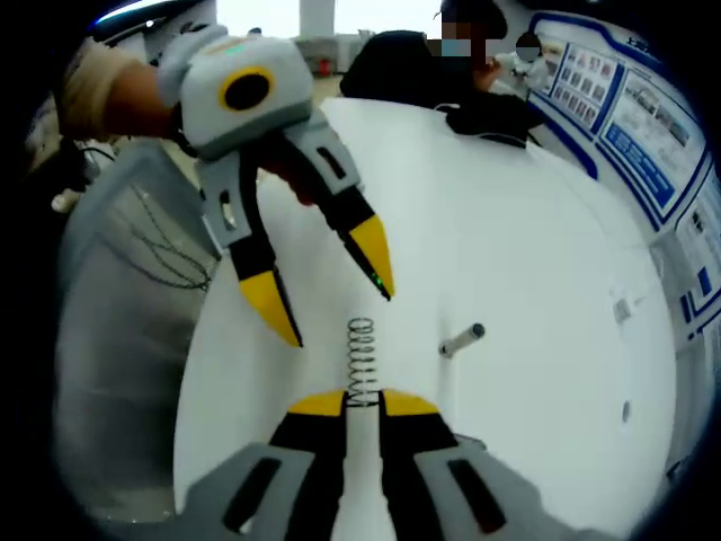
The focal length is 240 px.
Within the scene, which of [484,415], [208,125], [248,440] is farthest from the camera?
[484,415]

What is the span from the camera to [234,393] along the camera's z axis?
0.535 ft

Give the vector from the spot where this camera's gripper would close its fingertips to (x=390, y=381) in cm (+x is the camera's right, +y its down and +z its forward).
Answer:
(1.7, 2.2, 5.5)

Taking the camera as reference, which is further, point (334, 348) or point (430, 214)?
point (430, 214)

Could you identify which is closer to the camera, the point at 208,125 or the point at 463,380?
the point at 208,125

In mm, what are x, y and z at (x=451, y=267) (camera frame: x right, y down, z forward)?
(92, -11, 239)

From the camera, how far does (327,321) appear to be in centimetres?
20.3

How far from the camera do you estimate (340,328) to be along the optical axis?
200mm

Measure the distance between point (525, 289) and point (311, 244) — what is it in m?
0.250

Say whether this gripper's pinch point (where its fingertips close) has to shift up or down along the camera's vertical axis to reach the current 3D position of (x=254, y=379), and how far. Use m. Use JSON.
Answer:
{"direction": "down", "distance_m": 0.023}

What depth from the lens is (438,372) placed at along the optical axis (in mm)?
185

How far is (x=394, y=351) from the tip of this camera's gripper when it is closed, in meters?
0.072

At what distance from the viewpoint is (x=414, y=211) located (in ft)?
0.907

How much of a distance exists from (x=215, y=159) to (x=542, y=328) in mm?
333

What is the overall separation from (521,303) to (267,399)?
0.270 meters

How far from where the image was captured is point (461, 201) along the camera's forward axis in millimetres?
295

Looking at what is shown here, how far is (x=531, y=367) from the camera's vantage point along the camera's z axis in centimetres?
18.7

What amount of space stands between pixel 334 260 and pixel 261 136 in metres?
0.141

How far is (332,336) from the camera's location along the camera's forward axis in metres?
0.196

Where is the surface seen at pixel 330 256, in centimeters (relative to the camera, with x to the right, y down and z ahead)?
(-3.4, -2.2, 23.6)

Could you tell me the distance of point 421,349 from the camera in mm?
195

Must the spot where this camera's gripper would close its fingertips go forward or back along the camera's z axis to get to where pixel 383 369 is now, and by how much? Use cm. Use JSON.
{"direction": "forward", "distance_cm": 6.0}

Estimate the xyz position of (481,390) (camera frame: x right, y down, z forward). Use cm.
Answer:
(10.5, 10.1, 17.7)

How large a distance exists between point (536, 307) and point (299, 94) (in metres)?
0.298

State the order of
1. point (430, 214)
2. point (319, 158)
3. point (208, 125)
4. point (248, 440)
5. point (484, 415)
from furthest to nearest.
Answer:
point (430, 214), point (484, 415), point (248, 440), point (319, 158), point (208, 125)

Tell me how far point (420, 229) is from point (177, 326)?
354 mm

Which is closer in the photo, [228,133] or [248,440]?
[228,133]
